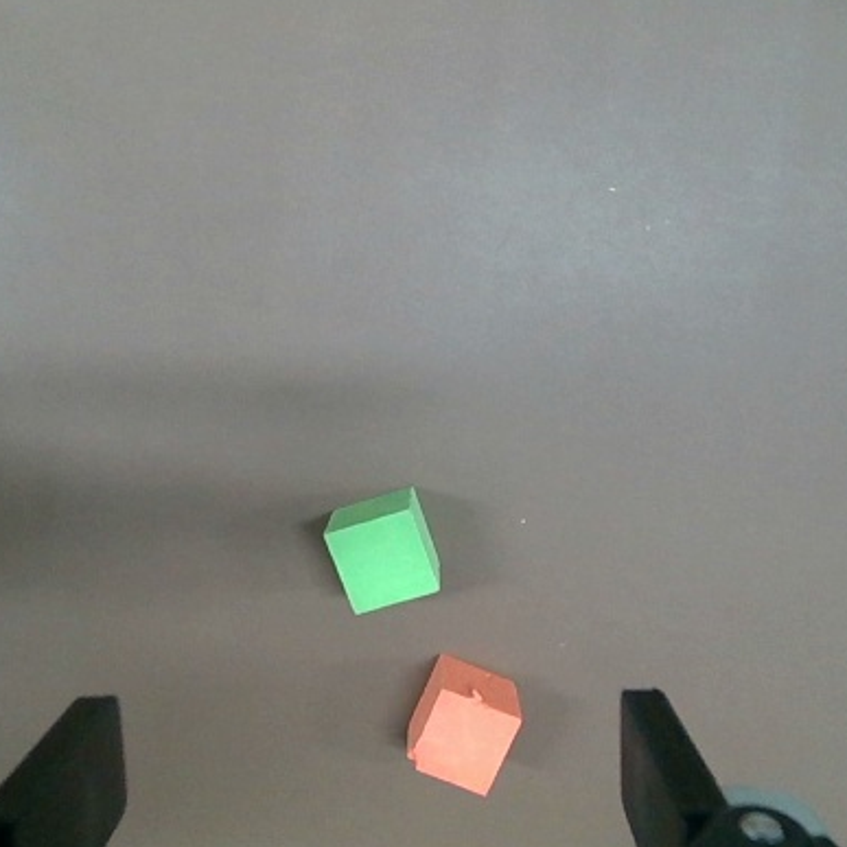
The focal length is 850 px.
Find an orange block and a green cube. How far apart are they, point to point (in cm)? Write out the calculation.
Orange block: pixel (465, 721), depth ~ 56.9 cm
Green cube: pixel (377, 539), depth ~ 55.3 cm
Gap across the image ~ 13.8 cm
Depth gap = 56.9 - 55.3 = 1.6 cm
Straight-line distance = sqrt(gap across the image**2 + depth gap**2) = sqrt(13.8**2 + 1.6**2) = 13.9 cm
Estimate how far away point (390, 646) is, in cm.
62.5
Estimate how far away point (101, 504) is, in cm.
61.1
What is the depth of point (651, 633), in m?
0.623
